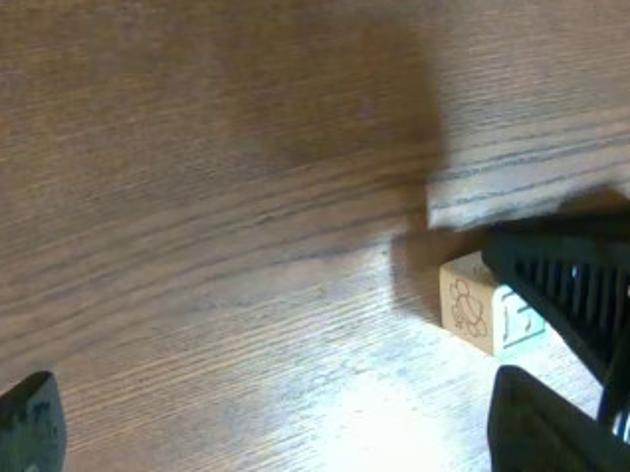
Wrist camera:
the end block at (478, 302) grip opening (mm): 39
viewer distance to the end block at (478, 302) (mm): 245
